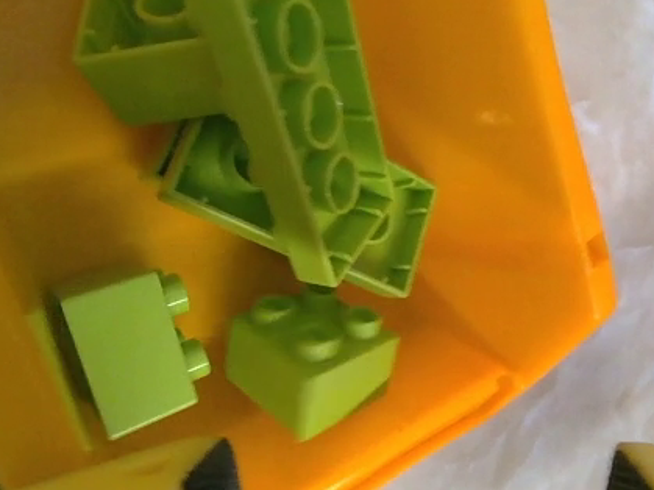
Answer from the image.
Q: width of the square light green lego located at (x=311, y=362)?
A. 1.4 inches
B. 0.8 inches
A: A.
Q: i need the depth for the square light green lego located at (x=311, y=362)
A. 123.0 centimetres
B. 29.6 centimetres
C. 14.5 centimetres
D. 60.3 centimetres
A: C.
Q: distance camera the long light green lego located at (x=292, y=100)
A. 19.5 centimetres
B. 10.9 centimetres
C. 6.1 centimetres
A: B.
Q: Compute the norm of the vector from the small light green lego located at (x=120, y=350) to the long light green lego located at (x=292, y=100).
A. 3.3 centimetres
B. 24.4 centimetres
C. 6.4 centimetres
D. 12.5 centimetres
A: C.
